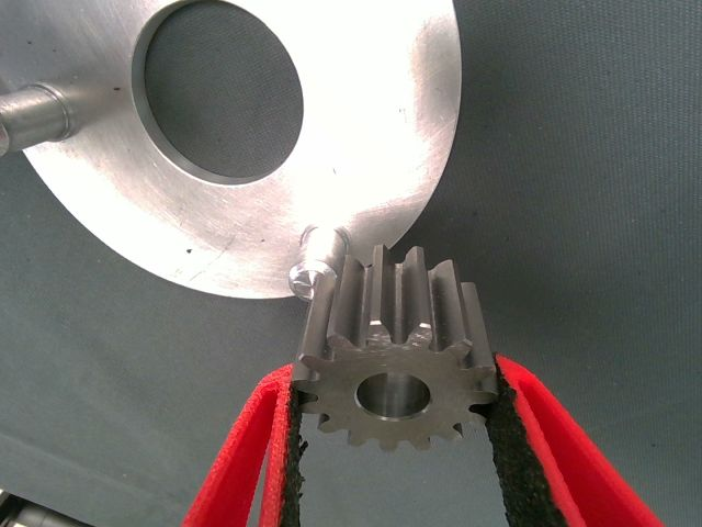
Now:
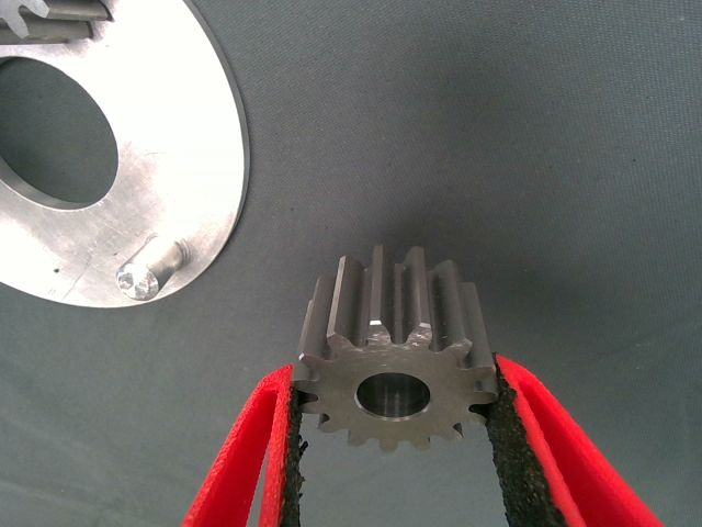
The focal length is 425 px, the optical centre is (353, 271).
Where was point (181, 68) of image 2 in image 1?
[410, 38]
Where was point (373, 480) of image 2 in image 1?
[464, 500]
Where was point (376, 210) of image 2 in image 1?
[571, 226]
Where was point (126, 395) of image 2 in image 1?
[223, 389]
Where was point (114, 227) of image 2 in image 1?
[270, 210]
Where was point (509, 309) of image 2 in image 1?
[678, 346]
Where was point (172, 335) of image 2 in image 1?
[296, 333]
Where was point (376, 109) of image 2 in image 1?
[612, 114]
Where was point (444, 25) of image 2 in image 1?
out of view
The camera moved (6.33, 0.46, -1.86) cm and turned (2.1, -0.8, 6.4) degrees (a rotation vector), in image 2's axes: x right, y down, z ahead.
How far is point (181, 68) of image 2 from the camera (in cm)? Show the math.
Match in image 1: (410, 38)
Lens distortion: small
Corrected for the turn = (410, 38) rotated by (-2.1, 0.8, -6.4) degrees = (390, 52)
Shift in x = 390 − 181 = 209 px
Pixels from centre = 390 − 353 = 37 px
Depth = (focal length × move right − pixels from centre × move ahead) ÷ shift = (425 × 6.33 − 37 × (-1.86)) ÷ 209 = (2690.25 − (-68.82)) ÷ 209 = 2759.07 ÷ 209 = 13.2 cm
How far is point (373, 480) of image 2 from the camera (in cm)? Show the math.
Match in image 1: (464, 500)
Lens distortion: small
Corrected for the turn = (464, 500) rotated by (-2.1, 0.8, -6.4) degrees = (499, 507)
Shift in x = 499 − 373 = 126 px
Pixels from centre = 499 − 353 = 146 px
Depth = (focal length × move right − pixels from centre × move ahead) ÷ shift = (425 × 6.33 − 146 × (-1.86)) ÷ 126 = (2690.25 − (-271.56)) ÷ 126 = 2961.81 ÷ 126 = 23.5 cm
